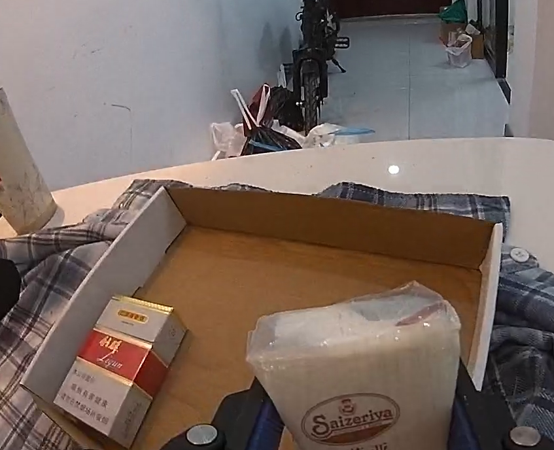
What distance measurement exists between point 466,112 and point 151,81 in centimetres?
146.8

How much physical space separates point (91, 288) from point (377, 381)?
0.223 m

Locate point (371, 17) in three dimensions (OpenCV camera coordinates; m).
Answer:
(0.823, -2.043, 3.478)

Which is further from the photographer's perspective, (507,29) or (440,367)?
(507,29)

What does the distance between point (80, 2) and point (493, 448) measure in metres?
1.256

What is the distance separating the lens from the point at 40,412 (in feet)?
0.755

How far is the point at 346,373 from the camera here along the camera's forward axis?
8.7cm

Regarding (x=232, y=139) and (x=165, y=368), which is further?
(x=232, y=139)

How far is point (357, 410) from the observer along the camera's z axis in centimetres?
8.8

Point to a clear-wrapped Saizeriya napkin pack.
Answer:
(365, 408)

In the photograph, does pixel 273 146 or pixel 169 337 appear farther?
pixel 273 146

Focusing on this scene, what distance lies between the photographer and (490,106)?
1.806 meters

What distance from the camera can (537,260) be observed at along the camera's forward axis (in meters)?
0.215

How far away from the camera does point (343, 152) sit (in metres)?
0.371

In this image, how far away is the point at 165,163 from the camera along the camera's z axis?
1.378 metres

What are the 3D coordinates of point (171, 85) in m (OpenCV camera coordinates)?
(-0.402, -0.507, 1.382)

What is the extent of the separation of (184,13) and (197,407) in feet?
5.142

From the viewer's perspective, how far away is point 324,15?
2.080 meters
